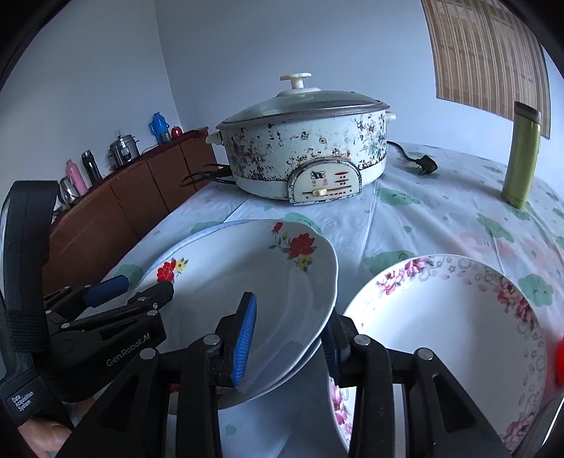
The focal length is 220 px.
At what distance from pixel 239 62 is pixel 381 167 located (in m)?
1.915

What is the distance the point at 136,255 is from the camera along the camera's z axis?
264mm

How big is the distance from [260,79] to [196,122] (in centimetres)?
95.9

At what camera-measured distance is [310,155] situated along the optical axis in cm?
23.8

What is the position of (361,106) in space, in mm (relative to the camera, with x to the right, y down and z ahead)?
(95, -169, 217)

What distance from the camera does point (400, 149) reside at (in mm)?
433

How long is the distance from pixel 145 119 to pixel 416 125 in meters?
2.526

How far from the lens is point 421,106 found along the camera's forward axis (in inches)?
42.63

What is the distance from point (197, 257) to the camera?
196 mm

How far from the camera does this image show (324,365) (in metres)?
0.127

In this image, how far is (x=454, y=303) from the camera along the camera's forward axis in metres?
0.132

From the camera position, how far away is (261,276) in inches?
7.10

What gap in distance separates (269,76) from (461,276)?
6.270 feet

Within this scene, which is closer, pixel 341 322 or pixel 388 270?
pixel 341 322

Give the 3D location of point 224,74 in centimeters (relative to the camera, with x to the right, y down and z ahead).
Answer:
(-55.4, -156.7, 151.0)

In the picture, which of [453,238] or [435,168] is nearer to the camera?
[453,238]

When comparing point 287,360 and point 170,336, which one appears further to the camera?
point 170,336
